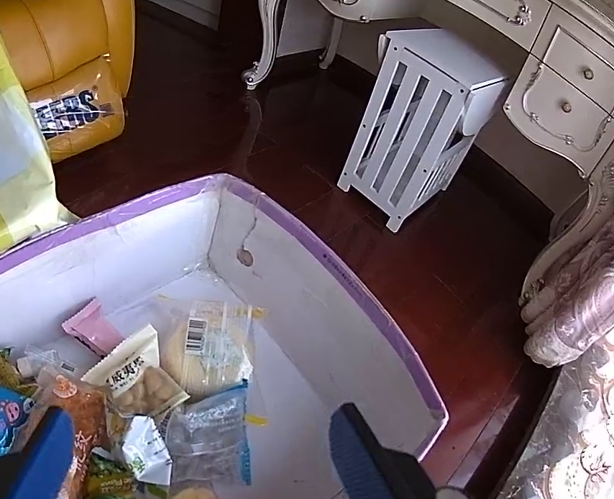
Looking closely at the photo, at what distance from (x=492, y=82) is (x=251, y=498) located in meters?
1.022

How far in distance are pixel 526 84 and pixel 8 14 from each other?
1.218 meters

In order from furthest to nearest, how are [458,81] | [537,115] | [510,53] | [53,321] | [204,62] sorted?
1. [204,62]
2. [510,53]
3. [537,115]
4. [458,81]
5. [53,321]

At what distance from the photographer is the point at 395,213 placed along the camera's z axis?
1.210 m

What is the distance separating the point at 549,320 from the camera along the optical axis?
988mm

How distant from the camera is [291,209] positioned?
119.9cm

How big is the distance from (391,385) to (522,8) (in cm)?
102.2

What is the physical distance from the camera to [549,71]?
0.899m

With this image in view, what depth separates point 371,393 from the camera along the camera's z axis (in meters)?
0.312

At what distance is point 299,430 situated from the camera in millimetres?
336

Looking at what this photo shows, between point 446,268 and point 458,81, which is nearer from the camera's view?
point 458,81

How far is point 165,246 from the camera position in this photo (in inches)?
13.56

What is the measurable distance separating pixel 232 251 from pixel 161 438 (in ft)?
0.578

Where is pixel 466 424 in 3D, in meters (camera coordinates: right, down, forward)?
(0.390, 0.384, 0.927)

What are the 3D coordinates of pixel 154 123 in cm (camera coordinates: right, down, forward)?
(-46.0, -40.7, 129.5)

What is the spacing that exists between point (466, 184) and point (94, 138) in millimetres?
1242

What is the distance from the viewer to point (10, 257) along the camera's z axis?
0.237 metres

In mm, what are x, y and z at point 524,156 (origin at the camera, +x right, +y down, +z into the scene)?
(822, -355, 1486)

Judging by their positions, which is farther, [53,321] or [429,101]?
[429,101]

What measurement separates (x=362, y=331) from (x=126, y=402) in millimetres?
168

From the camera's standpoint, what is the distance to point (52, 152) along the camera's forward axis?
36.87 inches

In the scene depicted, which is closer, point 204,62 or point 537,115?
point 537,115

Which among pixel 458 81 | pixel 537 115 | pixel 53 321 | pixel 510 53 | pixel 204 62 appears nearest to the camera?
pixel 53 321
